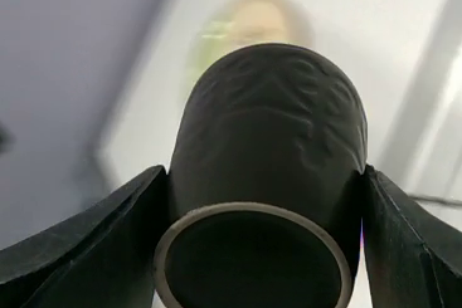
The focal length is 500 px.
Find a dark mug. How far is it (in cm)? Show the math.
Location: (264, 146)
Opposite edges: (170, 180), (360, 211)
Size in pixels = sqrt((360 - 170)**2 + (211 - 180)**2) = 193 px
True size ~ 5.1 cm
Depth = focal length * true size / size in pixels = 500 * 5.1 / 193 = 13.2 cm
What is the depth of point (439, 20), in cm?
41.8
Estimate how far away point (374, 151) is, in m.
0.437
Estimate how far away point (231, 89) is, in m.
0.146
